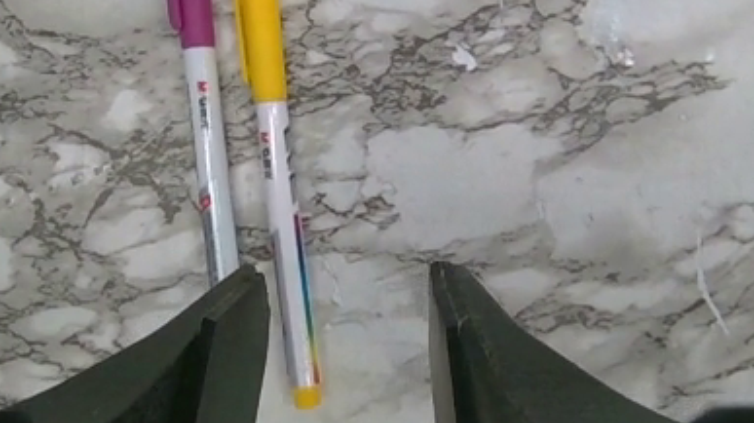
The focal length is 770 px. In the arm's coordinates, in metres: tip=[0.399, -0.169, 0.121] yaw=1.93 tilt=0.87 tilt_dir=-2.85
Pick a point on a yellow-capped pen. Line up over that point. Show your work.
Yellow-capped pen: at (277, 176)
Where the gripper would land: (333, 240)
Gap right in the picture ≈ -0.018 m
Gap up in the picture ≈ 0.021 m
Picture right, in the arm's axes = (cos(yaw), sin(yaw)) = (cos(1.93), sin(1.93)) = (-0.352, 0.936)
Picture up, in the arm's axes = (-sin(yaw), cos(yaw)) = (-0.936, -0.352)
Move = gap right * picture right + gap up * picture up = -0.018 * (-0.352, 0.936) + 0.021 * (-0.936, -0.352) = (-0.013, -0.024) m
Goal = tip + move = (0.399, -0.169) + (-0.013, -0.024) = (0.386, -0.193) m
Length of the move = sqrt((-0.013)^2 + (-0.024)^2) = 0.027 m
Lined up to begin with (within 0.02 m)? 0.027 >= 0.02, so no
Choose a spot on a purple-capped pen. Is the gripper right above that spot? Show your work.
Purple-capped pen: at (197, 100)
Where the gripper would land: (333, 240)
Gap right in the picture ≈ -0.042 m
Gap up in the picture ≈ 0.045 m
Picture right, in the arm's axes = (cos(yaw), sin(yaw)) = (cos(1.93), sin(1.93)) = (-0.352, 0.936)
Picture up, in the arm's axes = (-sin(yaw), cos(yaw)) = (-0.936, -0.352)
Move = gap right * picture right + gap up * picture up = -0.042 * (-0.352, 0.936) + 0.045 * (-0.936, -0.352) = (-0.027, -0.055) m
Goal = tip + move = (0.399, -0.169) + (-0.027, -0.055) = (0.372, -0.224) m
Length of the move = sqrt((-0.027)^2 + (-0.055)^2) = 0.061 m
Lined up (within 0.02 m)? 0.061 >= 0.02, so no
